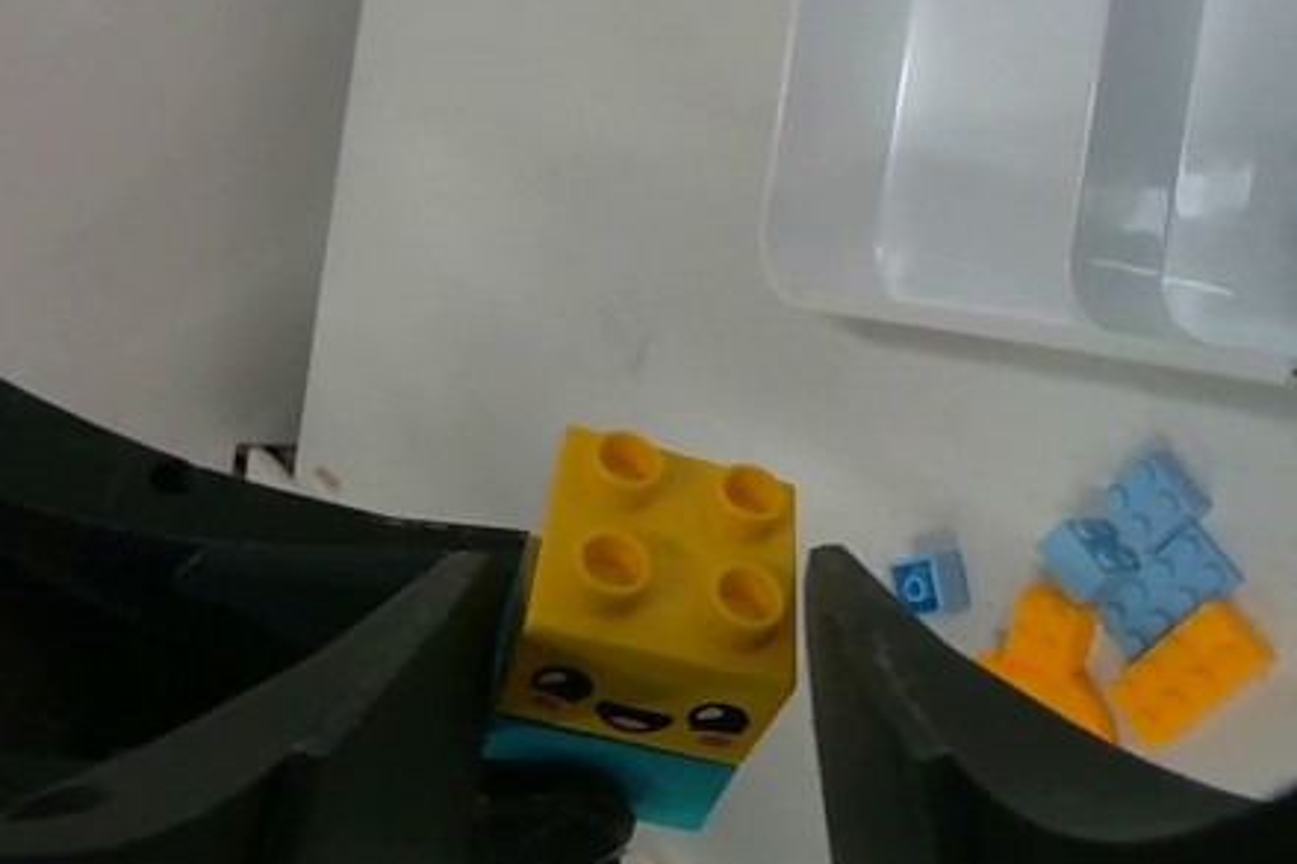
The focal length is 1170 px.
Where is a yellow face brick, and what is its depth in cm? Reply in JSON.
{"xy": [661, 603], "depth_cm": 13.0}
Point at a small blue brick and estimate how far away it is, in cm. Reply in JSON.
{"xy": [1151, 499], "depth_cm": 24.6}
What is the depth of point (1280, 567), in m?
0.234
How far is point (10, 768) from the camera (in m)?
0.148
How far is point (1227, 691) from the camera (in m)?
0.237
